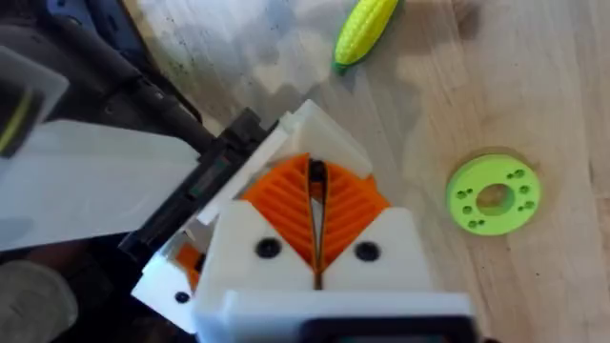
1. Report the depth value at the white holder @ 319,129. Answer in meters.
0.183 meters
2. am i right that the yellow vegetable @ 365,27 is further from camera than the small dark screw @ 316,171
yep
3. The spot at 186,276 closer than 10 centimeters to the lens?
nope
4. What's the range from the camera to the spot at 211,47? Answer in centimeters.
34.7 centimeters
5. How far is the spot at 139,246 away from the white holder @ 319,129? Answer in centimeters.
12.4 centimeters
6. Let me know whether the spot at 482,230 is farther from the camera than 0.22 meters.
yep
